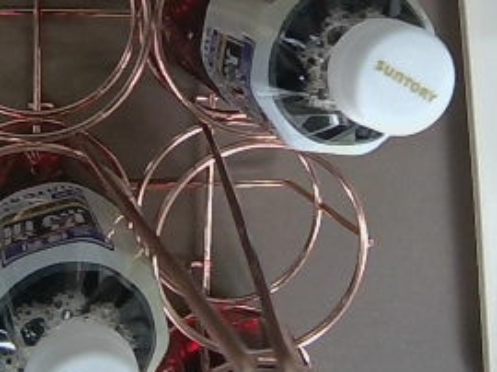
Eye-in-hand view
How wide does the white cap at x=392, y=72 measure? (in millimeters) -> ~38 millimeters
